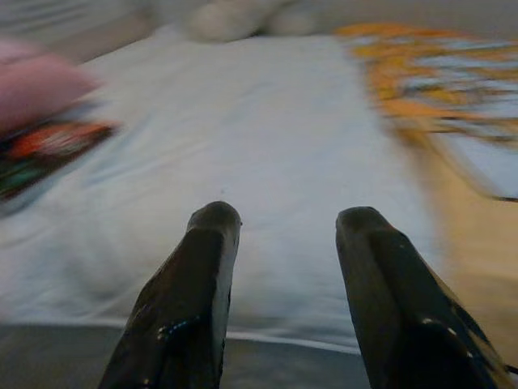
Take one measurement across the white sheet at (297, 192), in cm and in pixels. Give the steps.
Physical span ≈ 46.9 cm
Edges: (64, 171), (429, 204)
Apparent span = √((429 − 64)² + (204 − 171)²) = 366 px
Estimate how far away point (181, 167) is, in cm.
45.7
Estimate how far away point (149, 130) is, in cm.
54.9
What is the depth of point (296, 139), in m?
0.521
